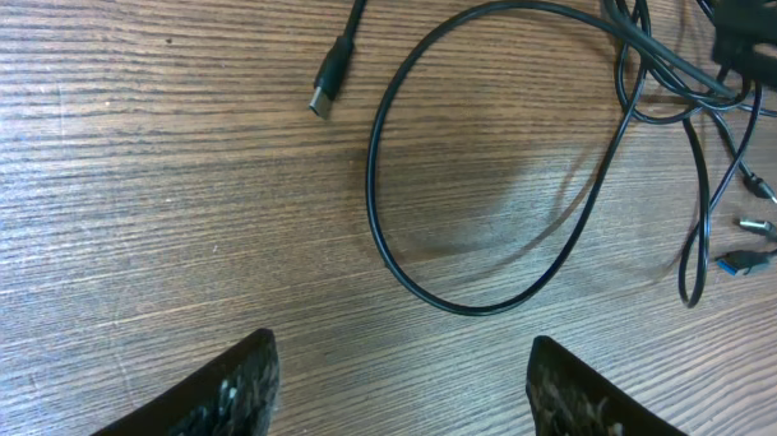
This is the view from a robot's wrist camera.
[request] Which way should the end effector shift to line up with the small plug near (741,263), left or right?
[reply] right
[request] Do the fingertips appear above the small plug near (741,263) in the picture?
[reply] no
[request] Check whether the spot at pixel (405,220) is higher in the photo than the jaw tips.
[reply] yes
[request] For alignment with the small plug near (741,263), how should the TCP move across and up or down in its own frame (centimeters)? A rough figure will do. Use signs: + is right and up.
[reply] 22, -8
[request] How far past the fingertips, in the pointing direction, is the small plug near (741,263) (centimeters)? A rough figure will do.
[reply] 15
